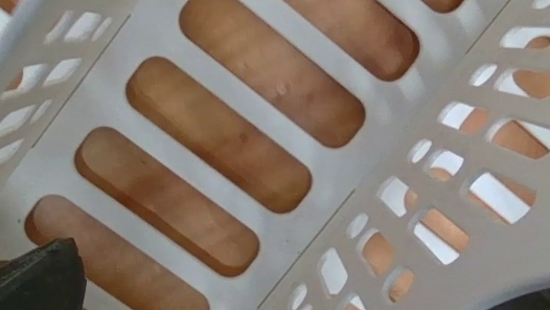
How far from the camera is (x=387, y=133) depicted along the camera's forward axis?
19.2 cm

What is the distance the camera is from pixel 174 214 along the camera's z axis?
0.193m

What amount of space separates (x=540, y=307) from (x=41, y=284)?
3.45 inches

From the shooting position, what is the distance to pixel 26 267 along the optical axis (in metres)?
0.124

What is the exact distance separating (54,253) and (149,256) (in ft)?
0.201

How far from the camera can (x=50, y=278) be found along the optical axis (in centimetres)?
12.8

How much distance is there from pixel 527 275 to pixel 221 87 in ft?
0.345

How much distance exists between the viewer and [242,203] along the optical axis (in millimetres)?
194

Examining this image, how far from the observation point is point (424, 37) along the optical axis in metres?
0.188

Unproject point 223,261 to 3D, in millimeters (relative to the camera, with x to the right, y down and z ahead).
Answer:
(-15, 31, 196)

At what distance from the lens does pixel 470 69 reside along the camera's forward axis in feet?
0.606

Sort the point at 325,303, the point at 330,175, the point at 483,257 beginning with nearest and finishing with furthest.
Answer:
the point at 483,257 → the point at 325,303 → the point at 330,175

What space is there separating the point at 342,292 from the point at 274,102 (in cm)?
5.6

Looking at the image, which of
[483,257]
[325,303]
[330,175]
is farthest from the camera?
[330,175]

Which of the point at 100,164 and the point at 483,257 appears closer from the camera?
the point at 483,257

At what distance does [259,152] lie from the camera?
19.2cm

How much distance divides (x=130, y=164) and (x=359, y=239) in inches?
2.63

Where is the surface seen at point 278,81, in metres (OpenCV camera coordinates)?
(0.001, -0.020, 0.189)

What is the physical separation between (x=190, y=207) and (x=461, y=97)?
0.267 ft

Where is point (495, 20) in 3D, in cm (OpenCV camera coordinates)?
(6.1, -3.7, 18.8)

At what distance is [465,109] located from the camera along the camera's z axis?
181mm
